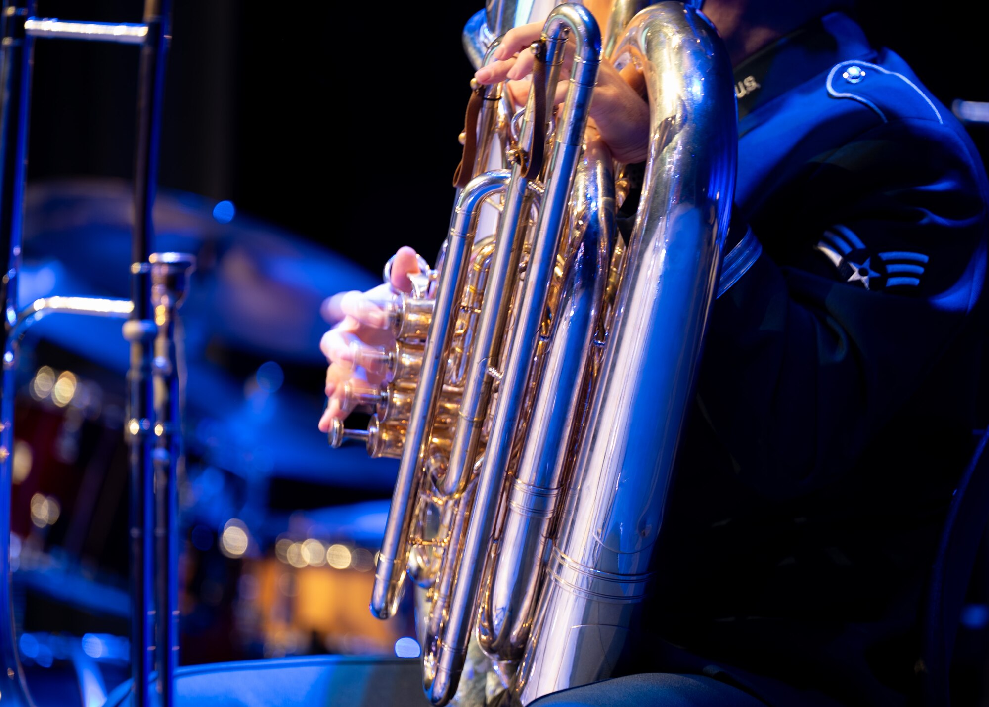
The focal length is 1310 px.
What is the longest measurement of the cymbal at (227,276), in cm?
I make the cymbal at (227,276) about 46.0 centimeters.
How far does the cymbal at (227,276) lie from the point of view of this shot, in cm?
Looks like 173.6 centimeters.
